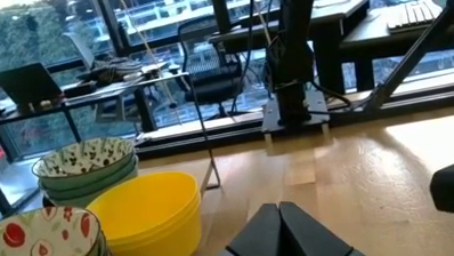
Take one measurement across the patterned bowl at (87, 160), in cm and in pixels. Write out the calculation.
Actual size ~ 12.2 cm
Opposite edges: (38, 176), (134, 150)
Apparent size = sqrt((134 - 38)**2 + (176 - 150)**2) = 99 px
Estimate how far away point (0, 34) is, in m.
3.227
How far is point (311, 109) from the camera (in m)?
0.716
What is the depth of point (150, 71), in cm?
221.2
